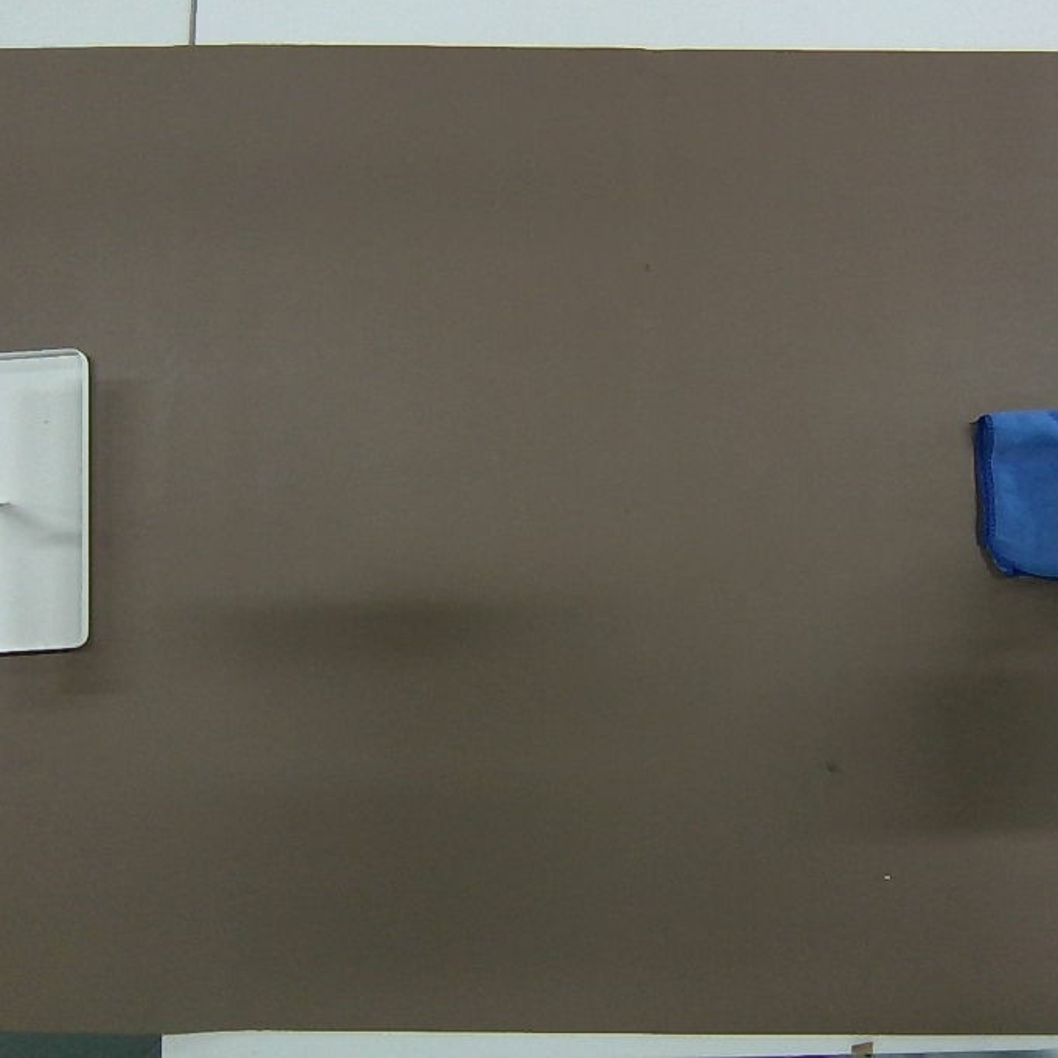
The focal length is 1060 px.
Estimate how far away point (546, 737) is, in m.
0.837
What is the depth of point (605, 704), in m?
0.842
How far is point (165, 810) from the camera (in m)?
0.817
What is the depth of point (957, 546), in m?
0.851
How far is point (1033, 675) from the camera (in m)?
0.841
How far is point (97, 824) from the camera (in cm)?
81.8
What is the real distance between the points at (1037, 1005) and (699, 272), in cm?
63.2
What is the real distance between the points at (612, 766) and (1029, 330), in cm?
49.0
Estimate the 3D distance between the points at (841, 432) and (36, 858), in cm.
71.0
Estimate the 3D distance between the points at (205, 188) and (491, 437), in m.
0.317
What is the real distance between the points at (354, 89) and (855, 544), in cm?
56.0
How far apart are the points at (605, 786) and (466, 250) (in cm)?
44.9
